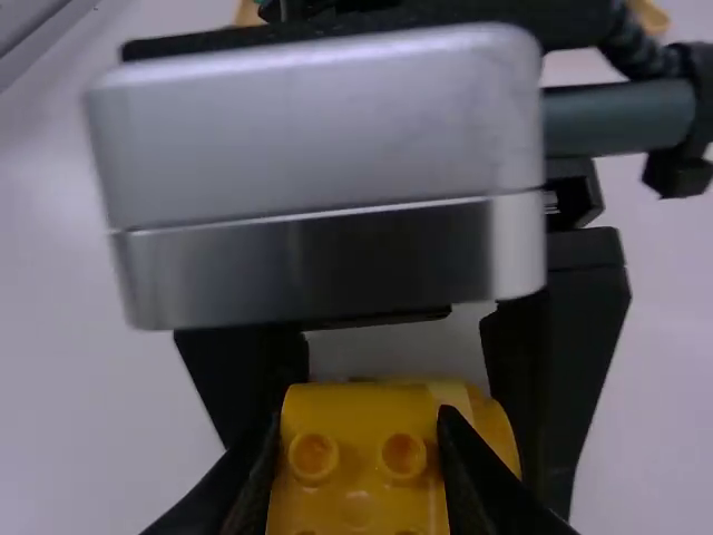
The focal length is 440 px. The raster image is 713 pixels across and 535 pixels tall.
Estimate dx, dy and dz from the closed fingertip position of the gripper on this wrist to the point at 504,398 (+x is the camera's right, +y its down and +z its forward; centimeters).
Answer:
(3.8, -0.2, 1.9)

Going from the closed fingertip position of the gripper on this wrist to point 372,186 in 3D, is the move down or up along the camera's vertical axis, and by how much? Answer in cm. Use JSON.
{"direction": "up", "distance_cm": 4.3}

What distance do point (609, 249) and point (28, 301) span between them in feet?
0.721

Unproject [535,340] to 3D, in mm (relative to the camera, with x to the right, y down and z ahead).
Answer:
(39, 15, 97)

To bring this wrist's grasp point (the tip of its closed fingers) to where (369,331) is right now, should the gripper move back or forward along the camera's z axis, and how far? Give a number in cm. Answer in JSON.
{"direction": "forward", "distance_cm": 8.3}

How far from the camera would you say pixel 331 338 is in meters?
0.176

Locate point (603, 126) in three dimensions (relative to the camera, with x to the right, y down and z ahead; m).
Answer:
(0.035, -0.021, 0.061)

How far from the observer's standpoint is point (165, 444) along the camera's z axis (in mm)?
147

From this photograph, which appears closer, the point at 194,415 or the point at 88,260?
the point at 194,415

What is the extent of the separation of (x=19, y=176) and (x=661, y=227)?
1.155 feet

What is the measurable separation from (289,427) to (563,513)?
70 mm

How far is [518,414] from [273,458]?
0.196ft

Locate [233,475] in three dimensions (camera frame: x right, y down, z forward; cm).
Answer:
(-1.9, 3.0, 6.5)

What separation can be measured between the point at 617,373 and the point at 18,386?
8.87 inches

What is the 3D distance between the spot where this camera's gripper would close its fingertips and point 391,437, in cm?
1.2

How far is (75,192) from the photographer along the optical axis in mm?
239

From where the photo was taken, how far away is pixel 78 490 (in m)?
0.137

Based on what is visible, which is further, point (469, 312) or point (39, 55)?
point (39, 55)

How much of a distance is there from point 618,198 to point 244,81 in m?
0.248

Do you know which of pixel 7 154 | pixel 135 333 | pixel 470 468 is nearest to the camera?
pixel 470 468

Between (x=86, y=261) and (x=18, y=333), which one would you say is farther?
(x=86, y=261)

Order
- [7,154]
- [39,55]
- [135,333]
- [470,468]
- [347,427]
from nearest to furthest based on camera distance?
1. [470,468]
2. [347,427]
3. [135,333]
4. [7,154]
5. [39,55]

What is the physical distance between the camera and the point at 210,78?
39 millimetres

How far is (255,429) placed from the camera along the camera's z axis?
0.266ft

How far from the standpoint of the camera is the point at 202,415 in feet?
0.506

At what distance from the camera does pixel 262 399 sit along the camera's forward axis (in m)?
0.098

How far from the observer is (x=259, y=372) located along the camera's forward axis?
0.314 ft
